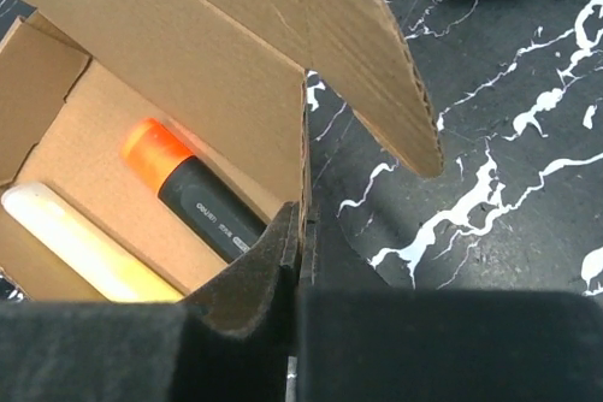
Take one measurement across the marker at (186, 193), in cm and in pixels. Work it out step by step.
Physical size: about 2.6 cm
Edges: (170, 210), (209, 170)
Apparent size = sqrt((209 - 170)^2 + (210 - 170)^2) = 56 px
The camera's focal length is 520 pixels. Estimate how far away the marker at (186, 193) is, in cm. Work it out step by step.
Distance = focal length * physical size / apparent size = 520 * 2.6 / 56 = 24.1 cm
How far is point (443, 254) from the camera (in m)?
0.240
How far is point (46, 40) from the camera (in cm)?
26.6
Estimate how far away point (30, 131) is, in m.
0.283
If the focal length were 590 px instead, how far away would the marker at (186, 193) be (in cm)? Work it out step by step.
Distance = focal length * physical size / apparent size = 590 * 2.6 / 56 = 27.4 cm
